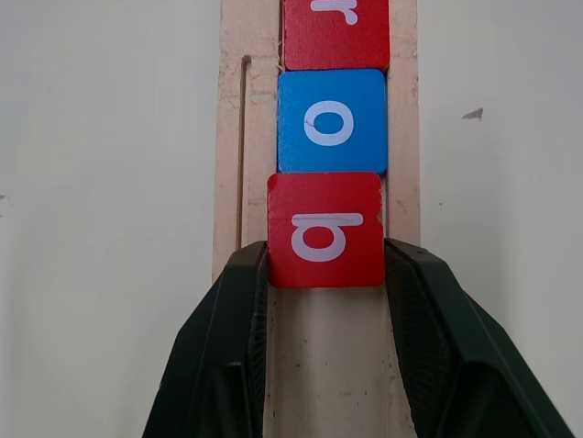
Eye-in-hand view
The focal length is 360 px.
[request] What is the distance between the camera and pixel (517,139)?
A) 89 mm B) 185 mm C) 266 mm D) 128 mm
[reply] D)
[request] How far is pixel (278,40) from where the picture was taken?
A) 328 mm B) 191 mm C) 563 mm D) 112 mm
[reply] D)
[request] Of the two, pixel (335,156) and pixel (126,408), which one is farther back?
A) pixel (126,408) B) pixel (335,156)
[reply] A)
[request] Tell me the distance from the camera to pixel (330,308).
A) 161 mm B) 106 mm
[reply] B)
[request] What's the camera depth reading for pixel (509,192)?
A) 61 mm B) 29 mm C) 128 mm
[reply] C)
[request] How far does pixel (489,143) lie from the point of view of this shot?
A) 127 mm B) 66 mm C) 470 mm D) 244 mm
[reply] A)
